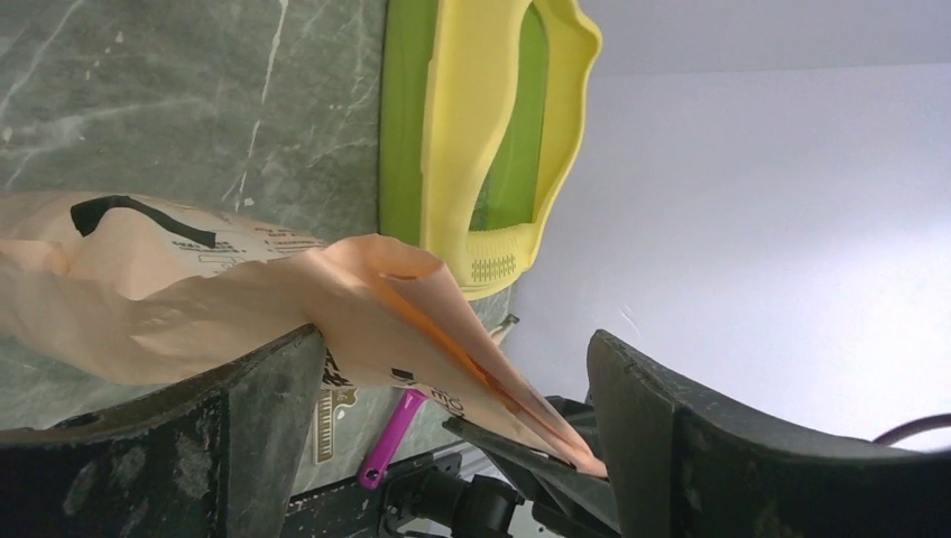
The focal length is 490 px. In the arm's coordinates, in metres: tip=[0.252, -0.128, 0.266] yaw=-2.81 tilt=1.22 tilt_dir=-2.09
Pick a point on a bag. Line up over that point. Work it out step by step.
Bag: at (236, 288)
Where the gripper would land: (454, 328)
Error right in the picture ~ -0.034 m
Error up in the picture ~ 0.013 m
Picture right, in the arm's axes = (cos(yaw), sin(yaw)) = (cos(-2.81), sin(-2.81)) = (-0.946, -0.326)
Picture up, in the arm's axes = (-sin(yaw), cos(yaw)) = (0.326, -0.946)
Move = error right * picture right + error up * picture up = -0.034 * (-0.946, -0.326) + 0.013 * (0.326, -0.946) = (0.036, -0.001) m
Target = tip + move = (0.252, -0.128) + (0.036, -0.001) = (0.288, -0.129) m
Length of the move = sqrt(0.036**2 + (-0.001)**2) = 0.036 m
Already lined up (within 0.02 m)? 0.036 >= 0.02, so no
